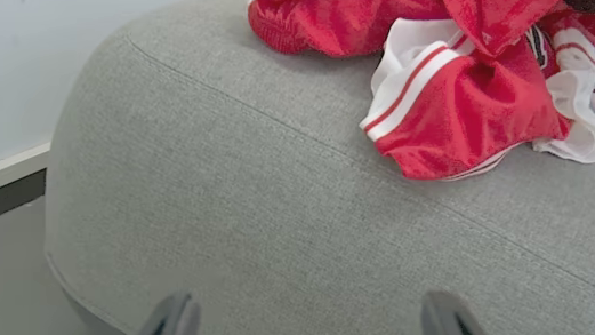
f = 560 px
What's the depth of the point at x=480, y=54 in this frame? Answer: The depth of the point at x=480, y=54 is 355 millimeters.
What's the depth of the point at x=364, y=248 in this frame? Answer: The depth of the point at x=364, y=248 is 337 millimeters.
What's the depth of the point at x=32, y=134 in this frame? Answer: The depth of the point at x=32, y=134 is 684 millimeters.
What's the depth of the point at x=516, y=82 in this frame? Answer: The depth of the point at x=516, y=82 is 338 millimeters.
What's the depth of the point at x=330, y=93 in this frame? Answer: The depth of the point at x=330, y=93 is 384 millimeters.
